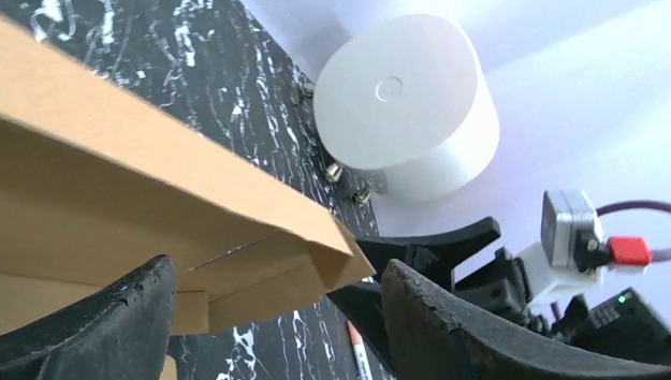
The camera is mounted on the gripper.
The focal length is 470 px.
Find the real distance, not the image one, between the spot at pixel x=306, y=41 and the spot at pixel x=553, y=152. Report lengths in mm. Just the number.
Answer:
460
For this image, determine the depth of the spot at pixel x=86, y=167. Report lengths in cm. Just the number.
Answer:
11.4
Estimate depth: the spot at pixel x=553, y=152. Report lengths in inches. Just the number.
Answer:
33.0
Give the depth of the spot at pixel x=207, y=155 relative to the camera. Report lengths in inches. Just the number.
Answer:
6.0
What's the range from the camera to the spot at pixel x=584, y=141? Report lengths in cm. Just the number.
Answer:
82.3
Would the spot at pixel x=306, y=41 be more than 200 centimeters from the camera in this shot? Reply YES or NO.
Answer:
NO
